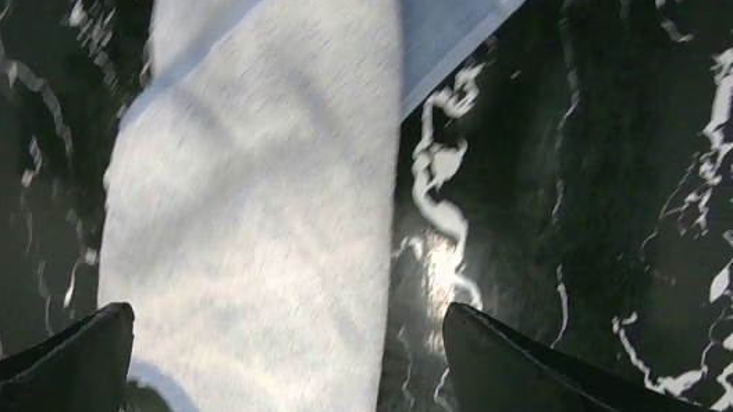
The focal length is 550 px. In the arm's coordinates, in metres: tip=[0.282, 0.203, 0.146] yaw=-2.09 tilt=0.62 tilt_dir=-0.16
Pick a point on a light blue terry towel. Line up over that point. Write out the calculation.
Light blue terry towel: at (308, 24)
Where the gripper would land: (350, 217)
Gap right in the image ~ -0.021 m
Gap up in the image ~ 0.087 m
Image right, in the arm's axes = (cos(yaw), sin(yaw)) = (cos(-2.09), sin(-2.09)) = (-0.496, -0.868)
Image up, in the arm's axes = (-sin(yaw), cos(yaw)) = (0.868, -0.496)
Move = gap right * image right + gap up * image up = -0.021 * (-0.496, -0.868) + 0.087 * (0.868, -0.496) = (0.086, -0.025) m
Target = tip + move = (0.282, 0.203) + (0.086, -0.025) = (0.368, 0.178) m
Length of the move = sqrt(0.086**2 + (-0.025)**2) = 0.090 m
Lined up before moving (within 0.02 m)? 0.090 >= 0.02, so no
